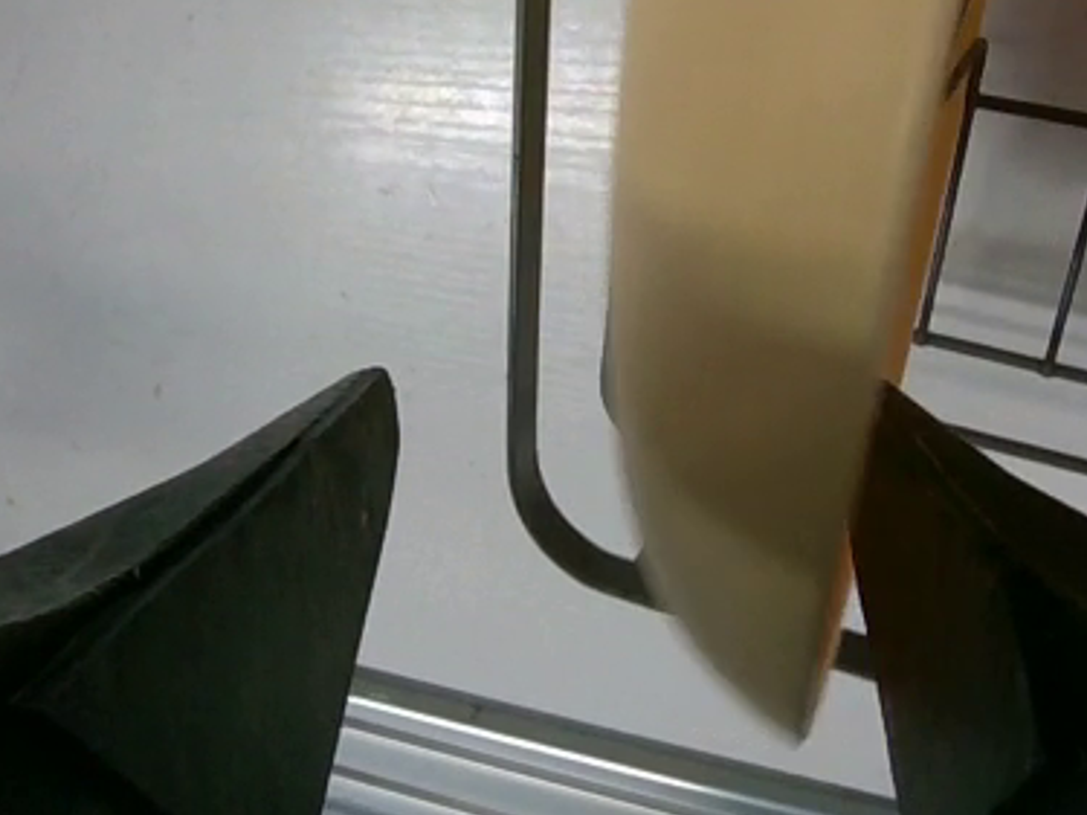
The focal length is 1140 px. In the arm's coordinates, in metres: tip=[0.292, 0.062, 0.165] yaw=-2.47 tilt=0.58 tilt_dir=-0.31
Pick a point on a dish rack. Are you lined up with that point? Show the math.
Dish rack: pixel (604, 569)
Going straight down, the gripper lands at: (856, 101)
Offset right in the picture ≈ -0.070 m
Offset up in the picture ≈ -0.162 m
Picture right, in the arm's axes = (cos(yaw), sin(yaw)) = (cos(-2.47), sin(-2.47)) = (-0.783, -0.622)
Picture up, in the arm's axes = (-sin(yaw), cos(yaw)) = (0.622, -0.783)
Move = offset right × picture right + offset up × picture up = -0.070 × (-0.783, -0.622) + (-0.162) × (0.622, -0.783) = (-0.046, 0.170) m
New position = tip + move = (0.292, 0.062) + (-0.046, 0.170) = (0.246, 0.232) m
Length of the move = √((-0.046)² + 0.170²) = 0.176 m
Lined up (within 0.02 m)? 0.176 ≥ 0.02, so no
